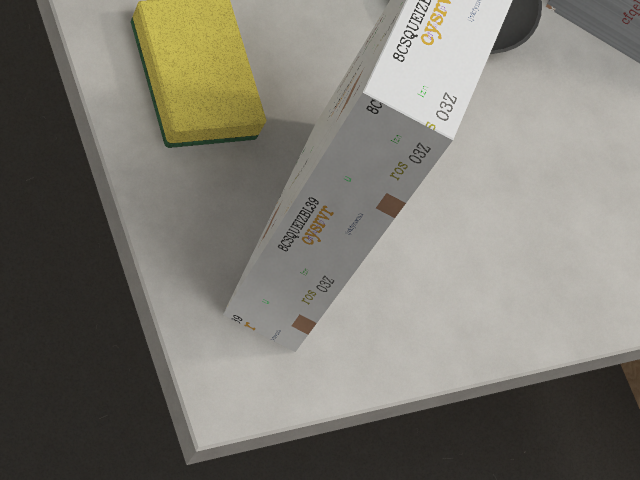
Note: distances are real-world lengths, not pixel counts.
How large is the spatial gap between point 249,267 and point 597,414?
130.2 cm

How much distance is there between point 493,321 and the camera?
129.8 centimetres

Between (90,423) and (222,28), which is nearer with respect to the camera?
(222,28)

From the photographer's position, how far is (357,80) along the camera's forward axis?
3.562 feet

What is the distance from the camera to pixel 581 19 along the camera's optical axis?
1450 mm

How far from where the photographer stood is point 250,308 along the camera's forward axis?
120.9cm

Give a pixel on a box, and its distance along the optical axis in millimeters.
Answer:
[365,159], 1028 millimeters

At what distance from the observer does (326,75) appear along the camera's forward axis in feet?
4.443

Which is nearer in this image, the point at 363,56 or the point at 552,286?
the point at 363,56

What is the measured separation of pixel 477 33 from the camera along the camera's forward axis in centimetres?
102.5

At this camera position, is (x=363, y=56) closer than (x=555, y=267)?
Yes

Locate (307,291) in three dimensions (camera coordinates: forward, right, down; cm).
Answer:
(116.5, -0.8, 3.4)

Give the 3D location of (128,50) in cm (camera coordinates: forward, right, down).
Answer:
(130.7, -14.3, -14.1)

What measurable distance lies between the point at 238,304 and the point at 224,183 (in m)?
0.111

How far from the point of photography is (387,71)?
3.252 feet

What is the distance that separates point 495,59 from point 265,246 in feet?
1.169

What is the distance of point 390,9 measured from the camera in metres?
1.129

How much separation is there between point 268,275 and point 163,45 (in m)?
0.220
